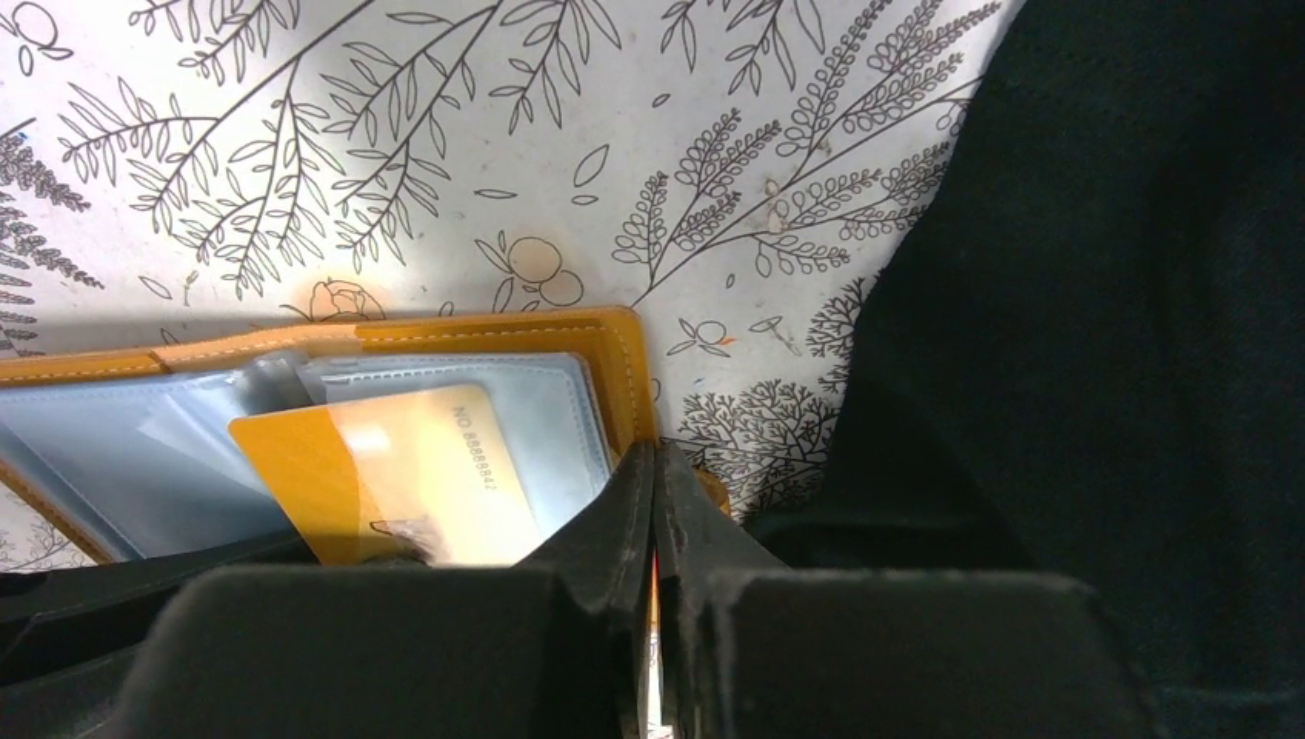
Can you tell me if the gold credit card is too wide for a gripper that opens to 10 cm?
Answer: No.
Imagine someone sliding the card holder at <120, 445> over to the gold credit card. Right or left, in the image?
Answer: Right.
